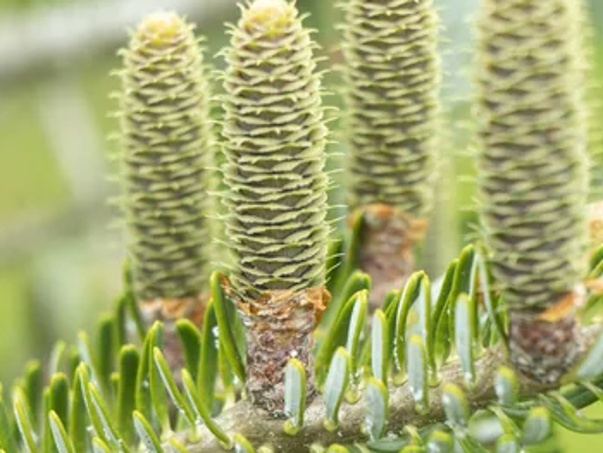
How far back from the lens is the young cone at [534, 150]?

19.4 centimetres

How broad is the brown stem base at [279, 341]?

0.9 centimetres

Please, the length of the brown stem base at [279, 341]?

1.6 centimetres

Give me the depth of the brown stem base at [279, 341].

21.1 centimetres

